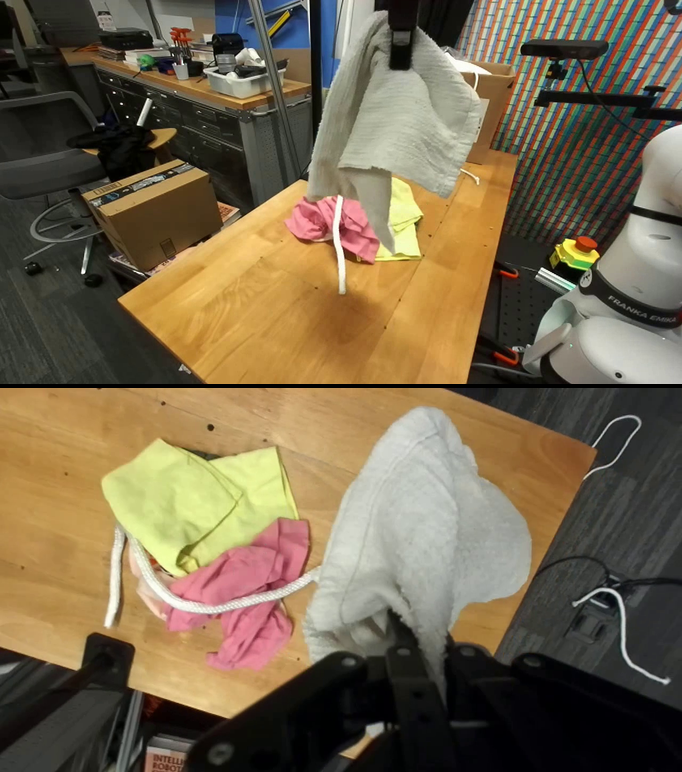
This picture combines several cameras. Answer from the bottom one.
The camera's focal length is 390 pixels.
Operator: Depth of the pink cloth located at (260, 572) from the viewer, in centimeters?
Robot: 50.6 centimeters
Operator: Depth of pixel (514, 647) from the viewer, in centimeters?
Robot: 169.8 centimeters
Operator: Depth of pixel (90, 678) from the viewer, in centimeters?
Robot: 57.7 centimeters
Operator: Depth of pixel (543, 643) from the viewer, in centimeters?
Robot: 169.0 centimeters
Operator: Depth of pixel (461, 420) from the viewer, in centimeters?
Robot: 53.2 centimeters
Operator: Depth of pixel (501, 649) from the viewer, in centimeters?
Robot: 170.3 centimeters
